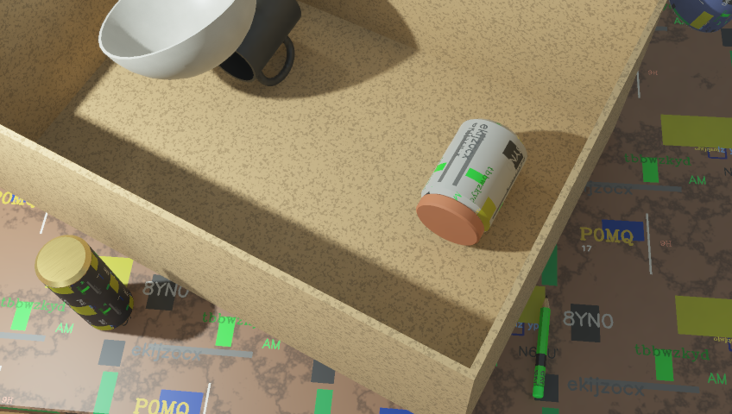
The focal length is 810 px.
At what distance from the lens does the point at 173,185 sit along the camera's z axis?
923mm

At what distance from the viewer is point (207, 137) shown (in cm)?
94.9

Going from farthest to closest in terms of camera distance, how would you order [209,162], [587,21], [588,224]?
1. [209,162]
2. [588,224]
3. [587,21]

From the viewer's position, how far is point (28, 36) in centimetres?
87.5

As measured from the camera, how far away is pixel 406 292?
849 millimetres

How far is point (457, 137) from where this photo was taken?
85.7 cm

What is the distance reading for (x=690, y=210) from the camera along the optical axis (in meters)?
0.877

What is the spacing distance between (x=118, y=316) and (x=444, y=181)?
0.363 m

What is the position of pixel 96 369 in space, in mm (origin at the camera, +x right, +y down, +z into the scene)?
(-279, 168, 833)

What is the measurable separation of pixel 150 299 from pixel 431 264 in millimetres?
303

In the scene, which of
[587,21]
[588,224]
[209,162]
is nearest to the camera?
[587,21]

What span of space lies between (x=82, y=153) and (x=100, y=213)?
206 millimetres

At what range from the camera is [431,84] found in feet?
3.168

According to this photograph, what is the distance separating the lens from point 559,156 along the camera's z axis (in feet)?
2.993

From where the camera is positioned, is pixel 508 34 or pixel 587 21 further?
pixel 508 34

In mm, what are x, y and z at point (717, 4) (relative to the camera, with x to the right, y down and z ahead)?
(325, -187, 745)

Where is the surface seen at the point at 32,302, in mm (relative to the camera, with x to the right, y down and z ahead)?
(-360, 103, 870)

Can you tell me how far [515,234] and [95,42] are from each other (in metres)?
0.552

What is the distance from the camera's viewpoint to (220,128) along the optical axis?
954 mm

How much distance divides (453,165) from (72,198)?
37.9 centimetres

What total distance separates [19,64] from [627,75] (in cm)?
63.4

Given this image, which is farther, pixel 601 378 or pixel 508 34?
pixel 508 34
